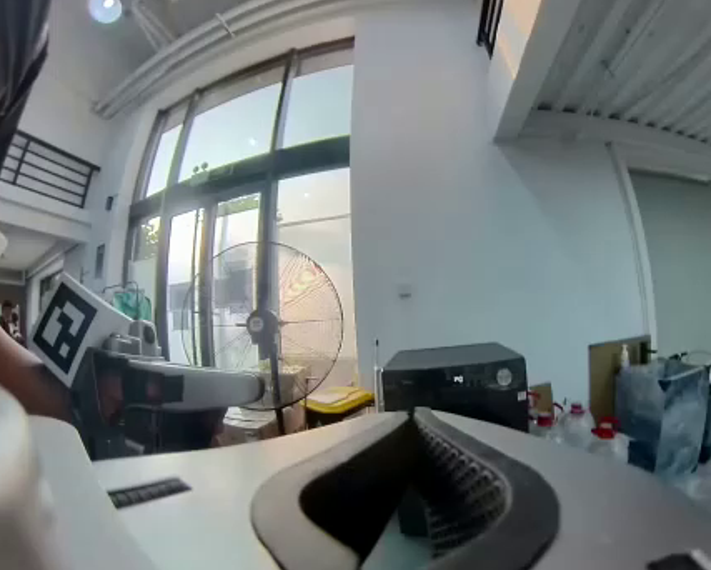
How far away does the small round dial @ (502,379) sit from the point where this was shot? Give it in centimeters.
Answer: 82.7 cm
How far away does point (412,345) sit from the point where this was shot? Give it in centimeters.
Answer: 170.6 cm
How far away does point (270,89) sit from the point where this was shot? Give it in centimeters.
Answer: 283.9 cm
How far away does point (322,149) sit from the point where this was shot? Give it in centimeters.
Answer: 239.0 cm
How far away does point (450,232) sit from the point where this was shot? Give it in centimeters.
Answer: 170.3 cm
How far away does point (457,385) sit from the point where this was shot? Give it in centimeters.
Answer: 88.7 cm
